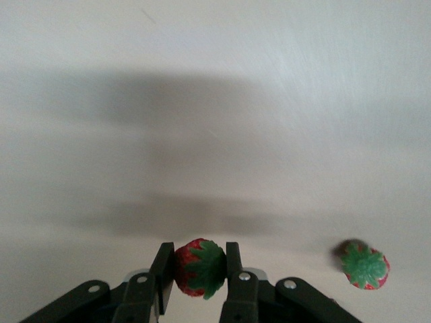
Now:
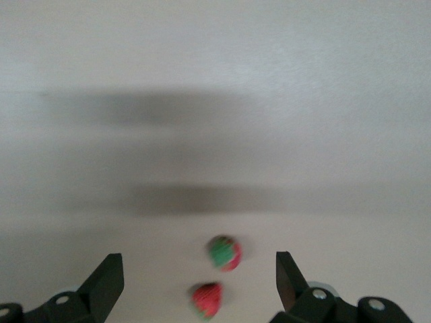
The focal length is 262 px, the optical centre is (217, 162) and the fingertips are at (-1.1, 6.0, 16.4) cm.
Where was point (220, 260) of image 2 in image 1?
[362, 276]
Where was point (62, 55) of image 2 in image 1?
out of view
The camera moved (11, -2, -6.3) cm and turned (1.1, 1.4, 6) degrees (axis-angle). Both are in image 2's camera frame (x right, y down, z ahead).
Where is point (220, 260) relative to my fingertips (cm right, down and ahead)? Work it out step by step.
Match in image 1: (362, 276)
Lens distortion: small
Corrected for the turn = (362, 276) rotated by (-1.1, -1.4, -6) degrees = (366, 265)
Parallax in x = 366 - 220 = 146 px
Pixels from centre = 366 - 217 = 149 px
Depth = (focal length · move right - pixels from centre · move ahead) / parallax = (262 · 11 - 149 · (-6.3)) / 146 = (2882 - (-938.7)) / 146 = 3820.7 / 146 = 26.2 cm
Right of the camera = (x - centre x) · depth / focal length = (220 - 217) · 26.2 / 262 = 0.3 cm
Down from the camera = (y - centre y) · depth / focal length = (260 - 162) · 26.2 / 262 = 9.8 cm
From the fingertips = (right, down, depth) - fingertips = (0.3, 9.8, 26.2) - (-1.1, 6.0, 16.4) = (1.4, 3.8, 9.8) cm
Would closing now pinch that exact spot? no
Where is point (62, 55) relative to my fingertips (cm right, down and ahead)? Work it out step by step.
Match in image 1: out of view, so can't triangulate
Estimated depth ≈ 23.1 cm
Right of the camera ≈ -13.8 cm
Down from the camera ≈ -9.6 cm
From the fingertips = (right, down, depth) - fingertips = (-13.8, -9.6, 23.1) - (-1.1, 6.0, 16.4) = (-12.7, -15.6, 6.7) cm
Would closing now pinch that exact spot? no
